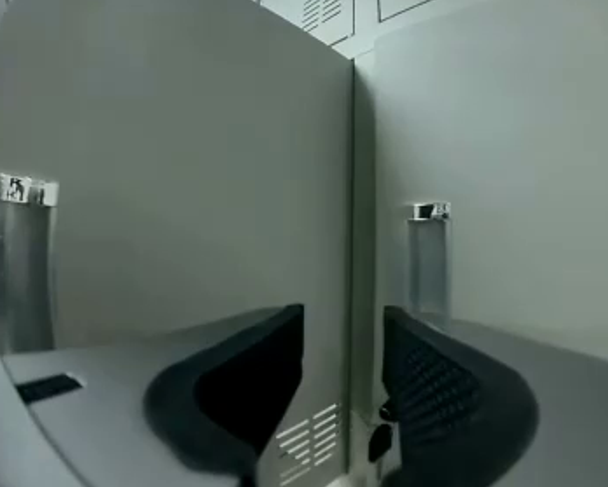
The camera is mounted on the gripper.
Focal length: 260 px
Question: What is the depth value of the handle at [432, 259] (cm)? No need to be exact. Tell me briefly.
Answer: 17 centimetres or so.

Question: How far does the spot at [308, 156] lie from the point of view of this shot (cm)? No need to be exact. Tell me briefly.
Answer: Maybe 19 centimetres.

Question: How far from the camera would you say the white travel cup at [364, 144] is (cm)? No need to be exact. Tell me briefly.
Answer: I can't find the white travel cup in this picture.

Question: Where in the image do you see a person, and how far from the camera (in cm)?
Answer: I can't see the person here.

